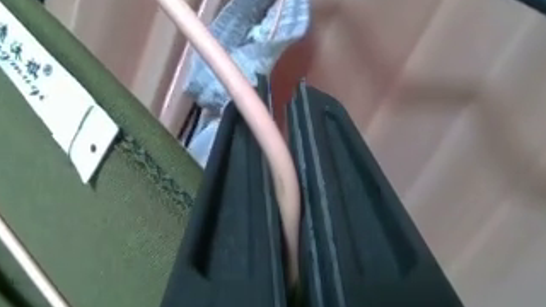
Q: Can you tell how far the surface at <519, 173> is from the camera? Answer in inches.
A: 23.1 inches, roughly.
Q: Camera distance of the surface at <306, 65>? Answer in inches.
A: 25.3 inches from the camera.
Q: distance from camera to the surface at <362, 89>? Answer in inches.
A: 24.6 inches or so.
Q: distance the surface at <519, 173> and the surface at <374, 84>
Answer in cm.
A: My estimate is 17.4 centimetres.
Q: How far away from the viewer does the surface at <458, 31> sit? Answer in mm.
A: The depth is 547 millimetres.
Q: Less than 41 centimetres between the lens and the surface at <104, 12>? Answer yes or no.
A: no
